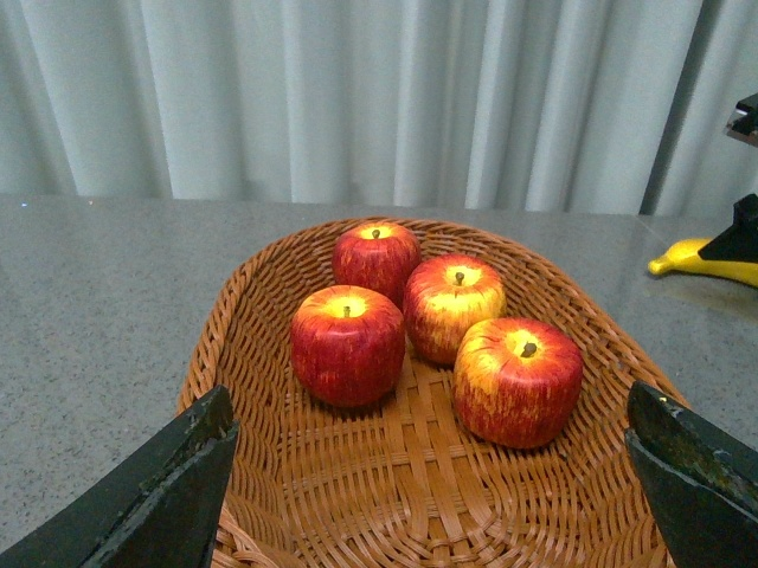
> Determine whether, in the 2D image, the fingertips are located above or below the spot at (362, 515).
above
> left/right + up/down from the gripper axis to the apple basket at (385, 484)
left 0.5 centimetres; down 14.2 centimetres
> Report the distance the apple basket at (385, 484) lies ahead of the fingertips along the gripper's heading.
approximately 8.6 centimetres
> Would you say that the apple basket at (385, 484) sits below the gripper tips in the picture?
yes
